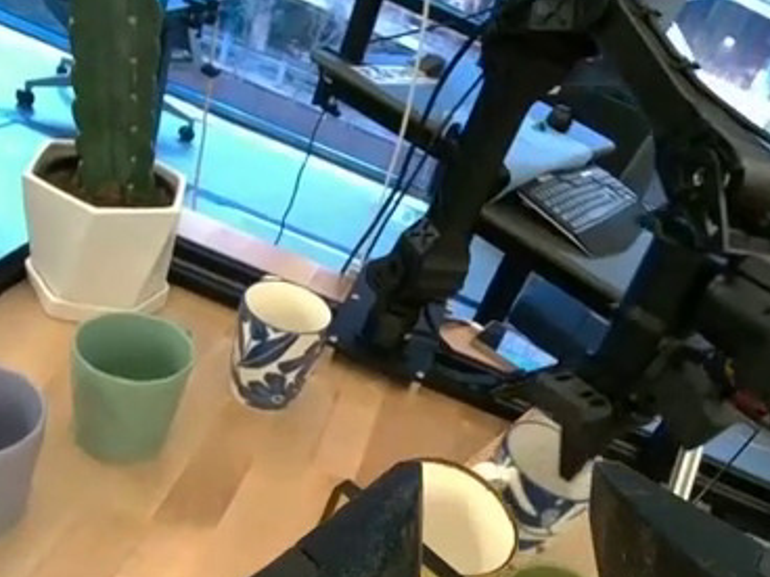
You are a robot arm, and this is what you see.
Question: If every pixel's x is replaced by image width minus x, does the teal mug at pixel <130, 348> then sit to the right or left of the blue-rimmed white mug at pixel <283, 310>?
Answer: right

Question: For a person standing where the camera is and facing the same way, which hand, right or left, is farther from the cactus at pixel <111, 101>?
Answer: right

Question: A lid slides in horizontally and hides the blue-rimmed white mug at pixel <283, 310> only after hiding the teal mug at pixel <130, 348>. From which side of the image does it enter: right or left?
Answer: left

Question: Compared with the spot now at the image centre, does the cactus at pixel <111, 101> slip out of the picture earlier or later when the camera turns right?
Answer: earlier

